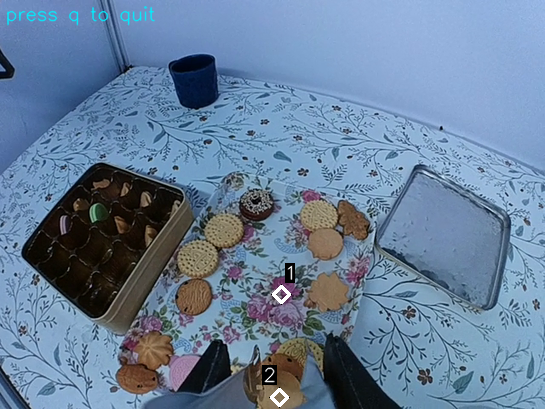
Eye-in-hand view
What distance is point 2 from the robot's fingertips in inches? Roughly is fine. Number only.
7
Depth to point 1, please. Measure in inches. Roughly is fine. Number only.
12
